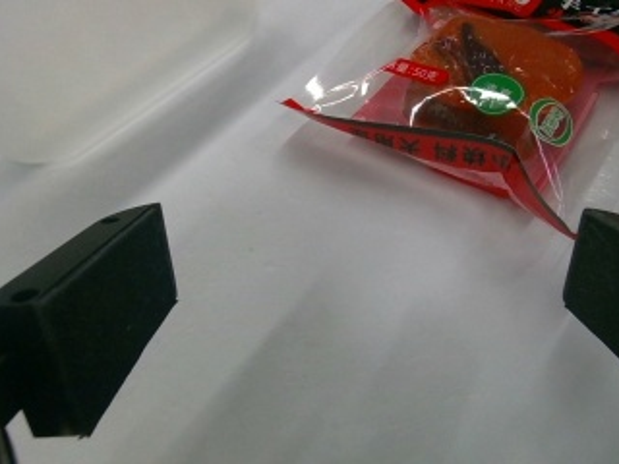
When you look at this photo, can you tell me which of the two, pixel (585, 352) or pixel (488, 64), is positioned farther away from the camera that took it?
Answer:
pixel (488, 64)
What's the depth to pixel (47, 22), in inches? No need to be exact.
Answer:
6 inches
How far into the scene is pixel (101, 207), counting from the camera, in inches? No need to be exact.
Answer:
7 inches
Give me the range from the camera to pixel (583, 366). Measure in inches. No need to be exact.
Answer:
4 inches
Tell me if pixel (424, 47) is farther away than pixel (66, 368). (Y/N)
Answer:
Y
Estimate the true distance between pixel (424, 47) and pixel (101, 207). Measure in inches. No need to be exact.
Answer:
5 inches
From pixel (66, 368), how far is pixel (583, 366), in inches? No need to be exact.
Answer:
5 inches
